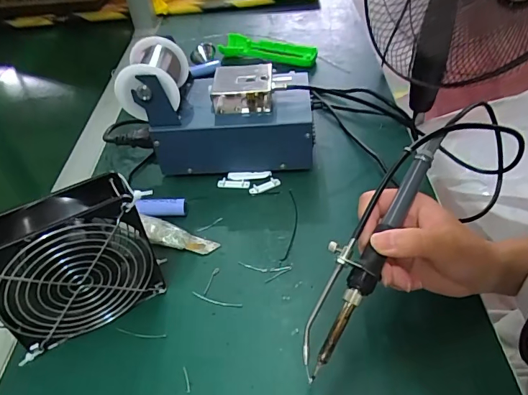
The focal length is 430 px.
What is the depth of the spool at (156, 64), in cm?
47.5
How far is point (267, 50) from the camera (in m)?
0.70
